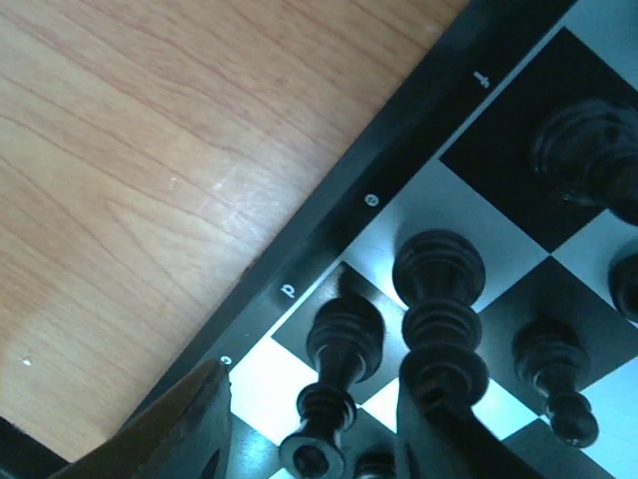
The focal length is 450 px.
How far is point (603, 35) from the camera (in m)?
0.08
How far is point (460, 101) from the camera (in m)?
0.09
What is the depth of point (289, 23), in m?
0.10
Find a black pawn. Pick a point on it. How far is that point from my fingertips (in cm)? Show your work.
Where the fingertips would meet: pixel (318, 387), depth ≈ 9.5 cm
Black pawn: pixel (552, 361), depth ≈ 9.4 cm
Ahead = object depth − fingertip depth = 9.4 − 9.5 = -0.1 cm
Right of the fingertips ≈ 5.0 cm
Down from the fingertips ≈ -0.6 cm
Distance = √(ahead² + right² + down²) = √((-0.1)² + 5.0² + (-0.6)²) = 5.0 cm
